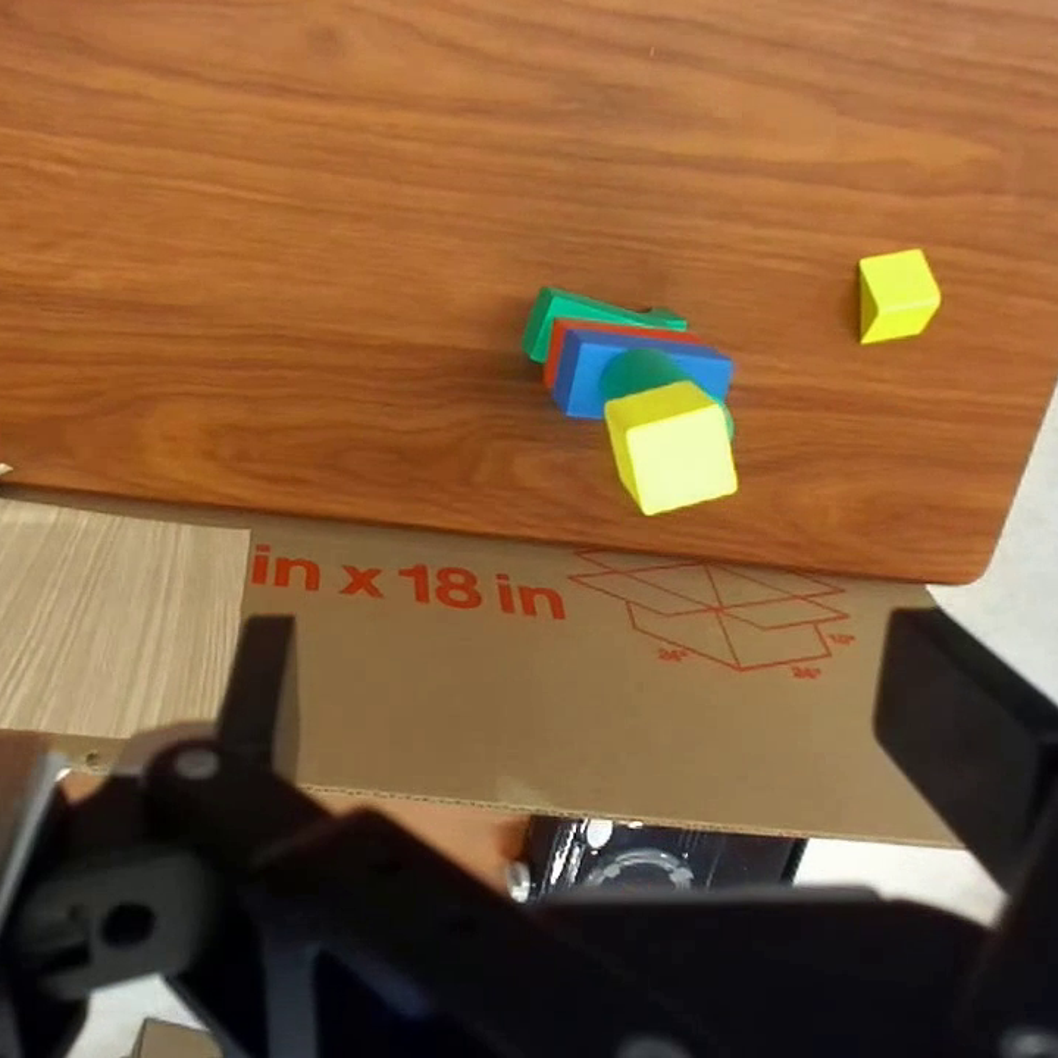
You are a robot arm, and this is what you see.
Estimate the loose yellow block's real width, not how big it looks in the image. About 3.6 cm, judging by the image.
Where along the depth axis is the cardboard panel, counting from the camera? About 48.0 cm from the camera.
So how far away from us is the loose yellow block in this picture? Depth: 50.1 cm.
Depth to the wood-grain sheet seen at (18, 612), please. Roughly 48.1 cm from the viewpoint.
